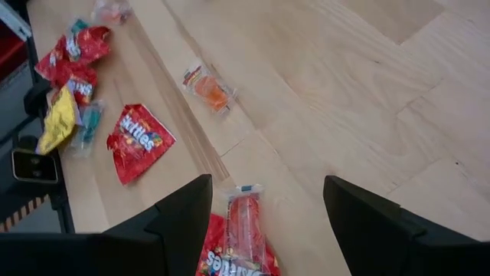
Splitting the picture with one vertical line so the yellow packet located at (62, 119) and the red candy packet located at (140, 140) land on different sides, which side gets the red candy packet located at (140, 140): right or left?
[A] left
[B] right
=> [B]
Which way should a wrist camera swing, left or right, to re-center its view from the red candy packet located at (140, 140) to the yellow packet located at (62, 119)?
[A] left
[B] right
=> [A]
